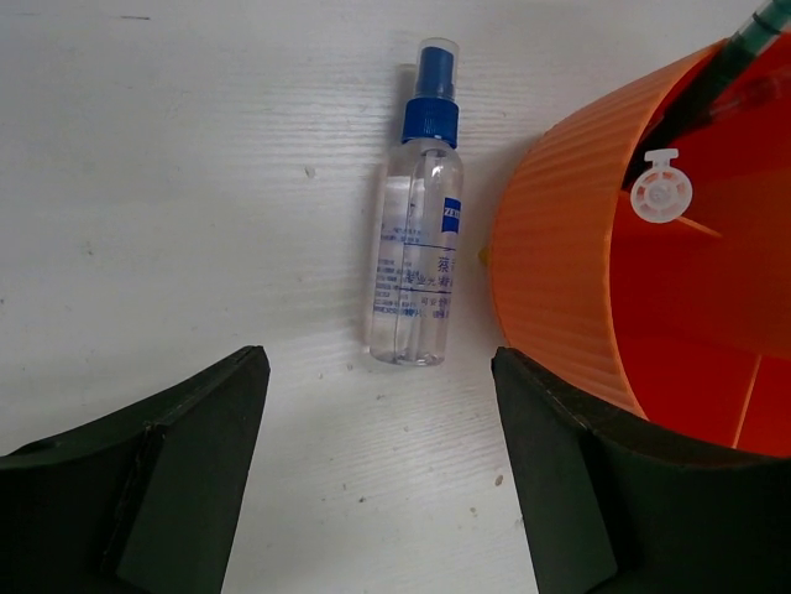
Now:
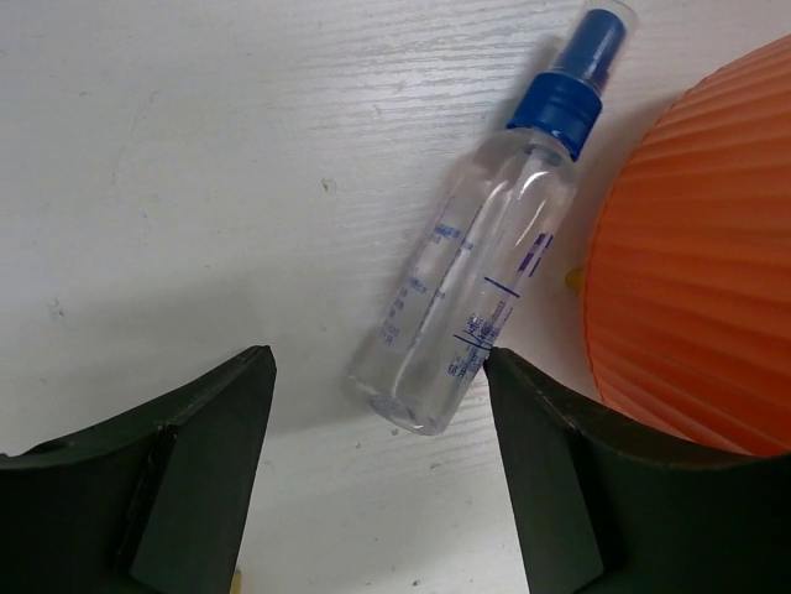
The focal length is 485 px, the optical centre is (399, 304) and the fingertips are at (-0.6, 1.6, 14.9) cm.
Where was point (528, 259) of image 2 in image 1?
[445, 219]
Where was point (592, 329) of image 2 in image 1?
[500, 298]
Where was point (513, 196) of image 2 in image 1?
[425, 186]
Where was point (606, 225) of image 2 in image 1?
[501, 216]
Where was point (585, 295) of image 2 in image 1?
[491, 271]
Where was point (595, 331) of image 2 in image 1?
[502, 299]
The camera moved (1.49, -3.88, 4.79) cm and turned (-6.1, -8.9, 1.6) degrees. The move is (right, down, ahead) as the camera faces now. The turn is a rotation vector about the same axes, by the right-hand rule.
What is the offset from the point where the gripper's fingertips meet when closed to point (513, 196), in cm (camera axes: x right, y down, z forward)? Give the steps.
Same point in image 1: (425, 186)
Lens distortion: small
Corrected for the turn = (425, 186) rotated by (6.1, 8.9, -1.6) degrees = (500, 125)
Disparity in y = 125 − 196 = -71 px
Pixels from centre = 125 − 304 = -179 px
Depth = (focal length × move down − pixels from centre × move ahead) ÷ disparity = (485 × (-3.88) − (-179) × 4.79) ÷ (-71) = (-1881.8 − (-857.41)) ÷ (-71) = -1024.39 ÷ (-71) = 14.4 cm
Right of the camera = (x − centre x) × depth ÷ focal length = (513 − 399) × 14.4 ÷ 485 = 3.4 cm
Down from the camera = (y − centre y) × depth ÷ focal length = (196 − 304) × 14.4 ÷ 485 = -3.2 cm
Offset = (right, down, depth) − fingertips = (3.4, -3.2, 14.4) − (-0.6, 1.6, 14.9) = (4.0, -4.8, -0.5) cm
Would the fingertips close on that exact spot? no
